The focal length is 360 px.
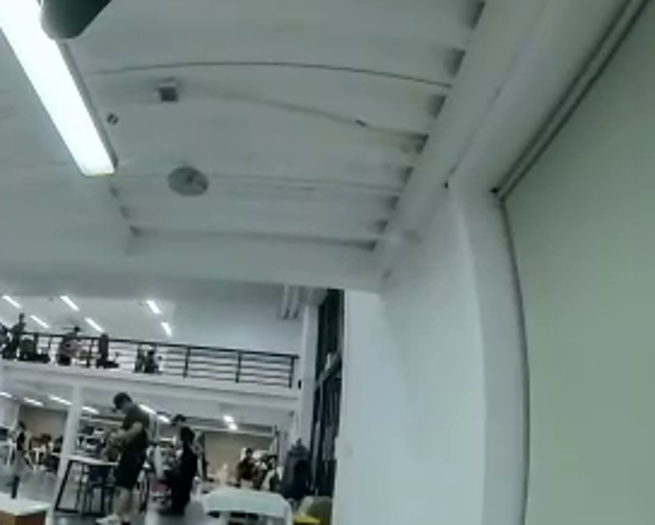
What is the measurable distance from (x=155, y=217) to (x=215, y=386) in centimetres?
315.9

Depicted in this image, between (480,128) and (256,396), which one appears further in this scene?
(256,396)

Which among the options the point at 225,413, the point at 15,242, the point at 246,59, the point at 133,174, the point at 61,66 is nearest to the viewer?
the point at 61,66

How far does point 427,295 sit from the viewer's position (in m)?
2.126

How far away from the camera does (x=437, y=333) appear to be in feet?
6.318

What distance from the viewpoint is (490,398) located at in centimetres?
137.3

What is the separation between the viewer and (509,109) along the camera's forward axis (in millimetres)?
1548

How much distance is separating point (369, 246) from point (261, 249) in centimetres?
84.0

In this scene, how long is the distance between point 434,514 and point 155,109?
2.411 meters

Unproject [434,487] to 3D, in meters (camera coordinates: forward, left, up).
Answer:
(1.521, -0.560, -0.995)

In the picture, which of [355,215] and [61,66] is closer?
[61,66]

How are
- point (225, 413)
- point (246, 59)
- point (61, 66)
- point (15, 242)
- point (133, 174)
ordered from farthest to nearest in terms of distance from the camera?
point (225, 413), point (15, 242), point (133, 174), point (246, 59), point (61, 66)

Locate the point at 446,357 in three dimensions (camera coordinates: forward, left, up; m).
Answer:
(1.765, -0.587, -0.429)

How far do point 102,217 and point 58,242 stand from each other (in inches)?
26.46

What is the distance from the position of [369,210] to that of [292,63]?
3.845ft

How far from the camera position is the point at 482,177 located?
6.139ft

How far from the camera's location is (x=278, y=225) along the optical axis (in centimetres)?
276.2

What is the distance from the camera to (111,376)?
4.439 meters

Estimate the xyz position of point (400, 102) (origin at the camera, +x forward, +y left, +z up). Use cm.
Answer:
(191.9, -38.0, 79.7)

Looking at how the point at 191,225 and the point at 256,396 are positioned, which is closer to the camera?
the point at 191,225

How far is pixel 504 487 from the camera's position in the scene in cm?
119.2

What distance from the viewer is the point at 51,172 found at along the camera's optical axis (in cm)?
201.9

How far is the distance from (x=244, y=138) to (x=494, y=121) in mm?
1229
